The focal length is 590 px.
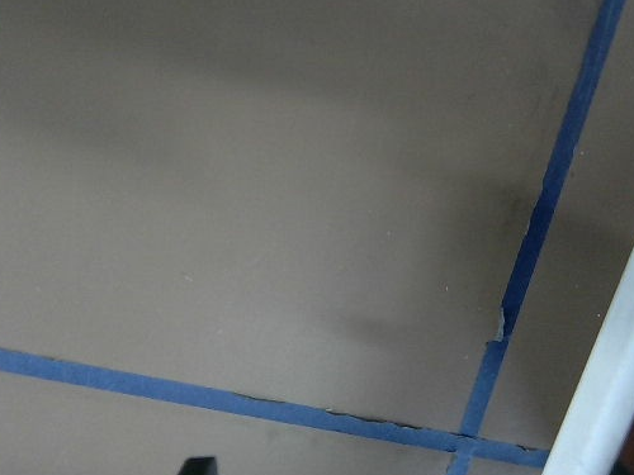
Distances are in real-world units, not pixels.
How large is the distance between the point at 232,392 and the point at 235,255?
0.06 metres

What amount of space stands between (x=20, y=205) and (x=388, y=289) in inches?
6.09

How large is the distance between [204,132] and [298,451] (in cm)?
15.1

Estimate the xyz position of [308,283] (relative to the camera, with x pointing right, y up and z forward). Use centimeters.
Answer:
(-0.4, -2.0, 25.6)

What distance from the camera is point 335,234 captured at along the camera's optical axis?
25.2cm

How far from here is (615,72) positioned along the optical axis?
24.6 centimetres

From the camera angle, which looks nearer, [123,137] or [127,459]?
[123,137]

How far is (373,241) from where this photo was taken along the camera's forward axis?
25.4cm

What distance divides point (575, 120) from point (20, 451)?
0.926ft

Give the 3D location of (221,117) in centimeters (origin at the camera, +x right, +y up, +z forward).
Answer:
(-3.8, 4.8, 23.8)

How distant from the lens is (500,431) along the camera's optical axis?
280 millimetres

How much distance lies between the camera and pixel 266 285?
25.5cm

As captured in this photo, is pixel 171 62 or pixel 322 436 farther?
pixel 322 436

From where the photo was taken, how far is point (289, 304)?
0.26m

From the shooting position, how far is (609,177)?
256 mm

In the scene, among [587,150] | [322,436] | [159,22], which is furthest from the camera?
[322,436]

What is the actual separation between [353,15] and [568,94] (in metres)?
0.10

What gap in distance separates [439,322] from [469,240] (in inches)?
1.59

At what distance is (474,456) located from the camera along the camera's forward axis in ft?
0.92

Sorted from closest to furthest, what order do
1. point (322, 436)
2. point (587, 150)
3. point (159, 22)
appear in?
point (159, 22), point (587, 150), point (322, 436)

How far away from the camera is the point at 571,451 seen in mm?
138

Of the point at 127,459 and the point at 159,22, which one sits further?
the point at 127,459

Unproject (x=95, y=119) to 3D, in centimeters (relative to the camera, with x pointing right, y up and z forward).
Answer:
(-8.6, 4.6, 23.5)
